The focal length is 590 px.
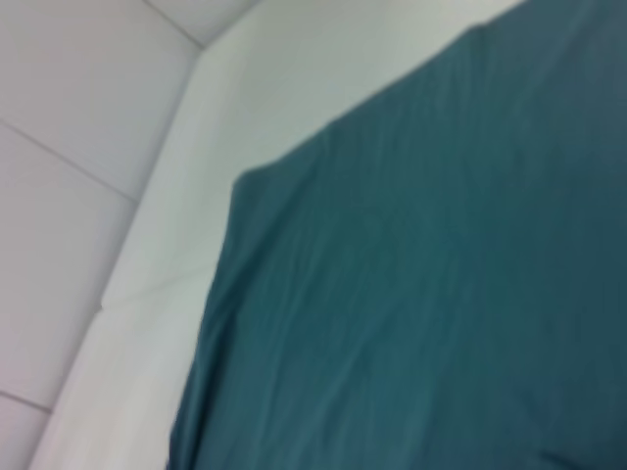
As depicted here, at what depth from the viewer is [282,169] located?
2.369ft

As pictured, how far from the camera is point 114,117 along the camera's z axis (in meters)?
1.131

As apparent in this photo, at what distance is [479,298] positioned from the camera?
39.8 cm

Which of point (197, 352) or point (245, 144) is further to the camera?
point (245, 144)

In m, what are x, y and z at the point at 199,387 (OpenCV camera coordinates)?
(-0.120, 0.151, 0.595)

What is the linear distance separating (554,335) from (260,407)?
275 millimetres

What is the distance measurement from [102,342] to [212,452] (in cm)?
43.7

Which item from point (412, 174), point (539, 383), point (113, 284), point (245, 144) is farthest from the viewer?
point (113, 284)

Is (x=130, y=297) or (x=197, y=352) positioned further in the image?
(x=130, y=297)

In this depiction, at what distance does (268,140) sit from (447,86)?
31.4 centimetres

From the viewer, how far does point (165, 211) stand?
983 mm

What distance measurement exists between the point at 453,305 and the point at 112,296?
71.6cm

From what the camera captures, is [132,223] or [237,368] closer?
[237,368]

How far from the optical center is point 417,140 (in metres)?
0.540

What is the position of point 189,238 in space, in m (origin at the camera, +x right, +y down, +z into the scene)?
(-0.185, 0.003, 0.847)

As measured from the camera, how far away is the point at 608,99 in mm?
399

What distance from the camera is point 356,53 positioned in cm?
72.2

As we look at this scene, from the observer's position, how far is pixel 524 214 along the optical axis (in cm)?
40.5

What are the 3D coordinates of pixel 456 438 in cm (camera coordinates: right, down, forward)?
(8.2, 12.1, 35.9)

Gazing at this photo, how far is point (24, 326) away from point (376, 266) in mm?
707

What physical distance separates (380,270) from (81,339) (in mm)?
709

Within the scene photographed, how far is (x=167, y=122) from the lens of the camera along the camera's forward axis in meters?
1.207

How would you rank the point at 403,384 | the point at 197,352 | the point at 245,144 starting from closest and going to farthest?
the point at 403,384 → the point at 197,352 → the point at 245,144
